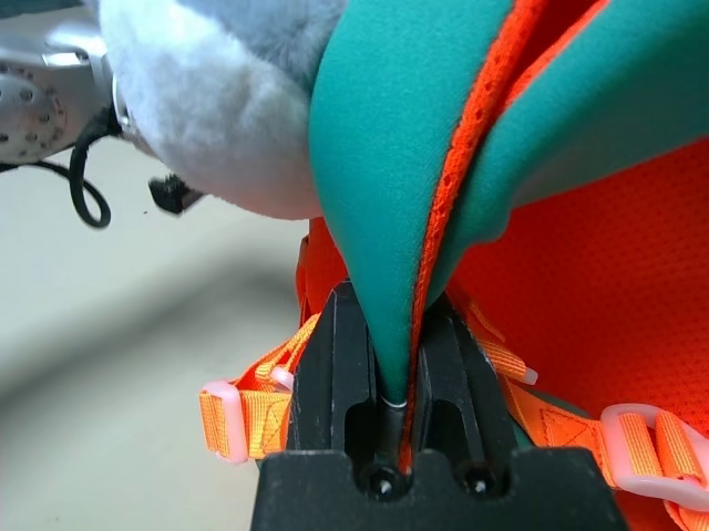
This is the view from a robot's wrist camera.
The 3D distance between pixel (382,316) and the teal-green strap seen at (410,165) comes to 3 cm.
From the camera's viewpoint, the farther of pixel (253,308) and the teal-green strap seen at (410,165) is pixel (253,308).
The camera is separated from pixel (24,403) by 28 cm.
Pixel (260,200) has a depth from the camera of 13 cm.
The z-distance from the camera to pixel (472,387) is 8 cm.
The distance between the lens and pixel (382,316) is 9 cm.
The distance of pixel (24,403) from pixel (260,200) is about 26 cm.
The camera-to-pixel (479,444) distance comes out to 7 cm.
